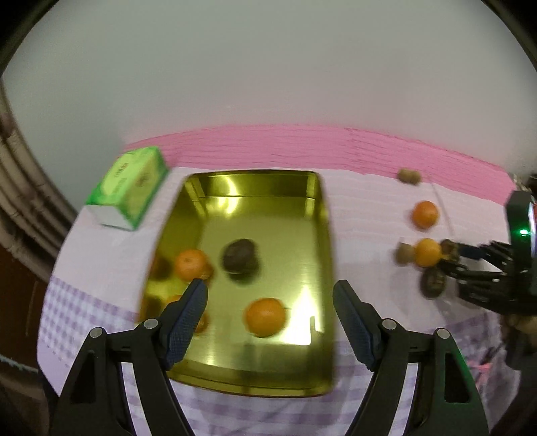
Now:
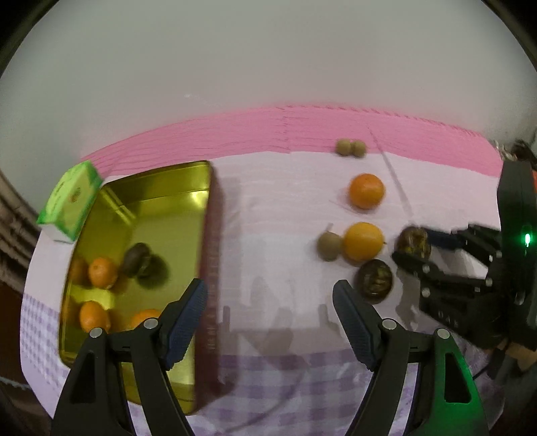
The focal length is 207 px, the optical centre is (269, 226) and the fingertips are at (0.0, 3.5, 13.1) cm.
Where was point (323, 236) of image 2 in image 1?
[400, 247]
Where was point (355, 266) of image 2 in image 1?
[420, 270]
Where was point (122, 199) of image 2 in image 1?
[208, 192]
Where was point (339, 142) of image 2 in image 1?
[401, 170]
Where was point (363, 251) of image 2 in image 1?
[428, 259]
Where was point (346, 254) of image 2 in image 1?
[416, 262]
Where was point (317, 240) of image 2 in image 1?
[394, 249]
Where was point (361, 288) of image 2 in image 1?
[425, 287]
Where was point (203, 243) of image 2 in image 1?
[320, 246]
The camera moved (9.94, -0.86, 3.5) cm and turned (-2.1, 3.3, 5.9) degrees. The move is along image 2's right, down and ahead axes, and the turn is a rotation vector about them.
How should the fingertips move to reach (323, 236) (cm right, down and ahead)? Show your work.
Same point in image 1: (400, 247)
Lens distortion: too large to triangulate
Depth ~ 18.4 cm
Right of the camera = (x - centre x) * depth / focal length = (323 - 269) * 18.4 / 207 = 4.8 cm
Down from the camera = (y - centre y) * depth / focal length = (236 - 226) * 18.4 / 207 = 0.9 cm
Offset = (right, down, depth) - fingertips = (4.8, 0.9, 18.4) - (0.0, 3.5, 13.1) = (4.8, -2.6, 5.3) cm
If I closed now, would that point be between the fingertips? no
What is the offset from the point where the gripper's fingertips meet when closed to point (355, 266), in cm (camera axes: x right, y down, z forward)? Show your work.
Same point in image 1: (420, 270)
Lens distortion: too large to triangulate
Depth ~ 18.4 cm
Right of the camera ~ 8.2 cm
Down from the camera ~ 3.8 cm
Offset = (right, down, depth) - fingertips = (8.2, 3.8, 18.4) - (0.0, 3.5, 13.1) = (8.2, 0.3, 5.3) cm
If I closed now, would that point be between the fingertips? no
